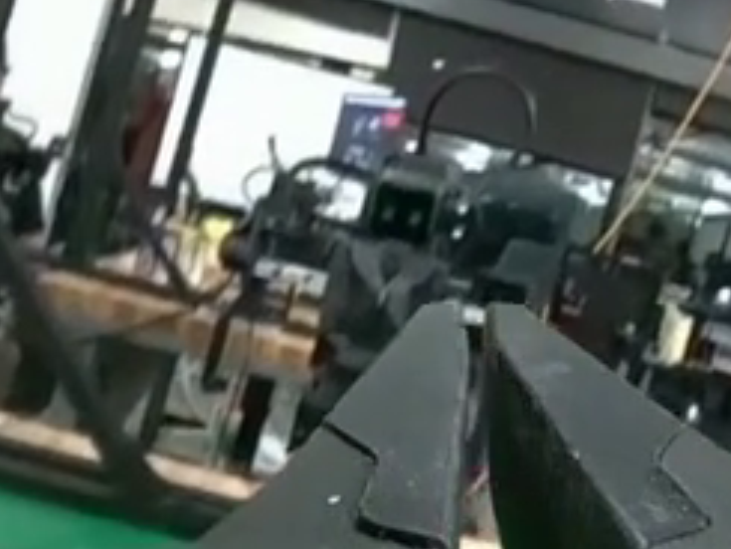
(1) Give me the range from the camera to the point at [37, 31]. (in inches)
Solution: roughly 157.1 inches
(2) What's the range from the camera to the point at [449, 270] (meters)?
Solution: roughly 0.642 meters
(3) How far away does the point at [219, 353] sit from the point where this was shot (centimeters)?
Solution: roughly 193.0 centimeters
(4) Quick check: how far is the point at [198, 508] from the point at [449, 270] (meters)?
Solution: roughly 0.307 meters
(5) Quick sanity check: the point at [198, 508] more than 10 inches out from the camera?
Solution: yes
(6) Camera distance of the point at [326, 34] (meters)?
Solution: roughly 4.471 meters
